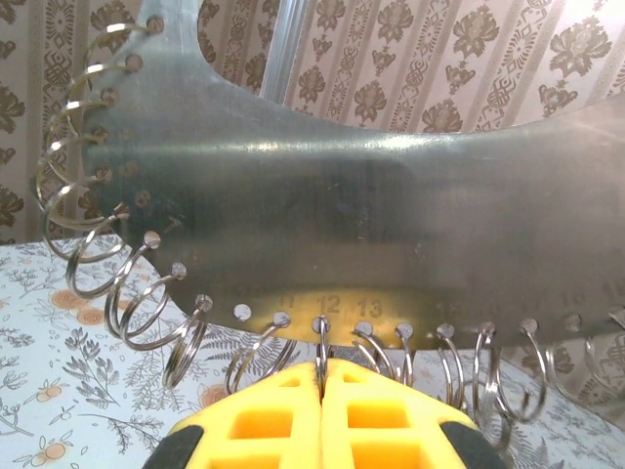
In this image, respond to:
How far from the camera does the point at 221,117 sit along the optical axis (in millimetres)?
87

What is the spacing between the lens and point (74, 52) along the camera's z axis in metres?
0.52

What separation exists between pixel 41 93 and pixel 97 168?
1.833ft

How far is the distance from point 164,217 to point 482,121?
23.35 inches

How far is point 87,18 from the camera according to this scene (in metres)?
0.52

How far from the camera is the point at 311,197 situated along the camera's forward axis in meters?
0.09

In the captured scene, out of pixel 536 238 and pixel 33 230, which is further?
pixel 33 230

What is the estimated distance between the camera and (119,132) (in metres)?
0.09

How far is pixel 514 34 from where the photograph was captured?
54.2 cm

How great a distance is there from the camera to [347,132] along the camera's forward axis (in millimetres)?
85

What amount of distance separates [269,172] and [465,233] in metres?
0.05

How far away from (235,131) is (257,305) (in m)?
0.04

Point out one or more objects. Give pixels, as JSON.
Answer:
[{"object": "keyring", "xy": [321, 356]}]

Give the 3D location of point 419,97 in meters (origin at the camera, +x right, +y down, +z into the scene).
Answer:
(0.174, -0.229, 0.636)

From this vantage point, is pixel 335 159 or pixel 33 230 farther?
pixel 33 230

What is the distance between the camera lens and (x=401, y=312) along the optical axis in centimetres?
8.8

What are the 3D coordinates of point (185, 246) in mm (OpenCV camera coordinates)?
(-31, 3, 91)

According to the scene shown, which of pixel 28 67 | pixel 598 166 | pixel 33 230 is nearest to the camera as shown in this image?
pixel 598 166
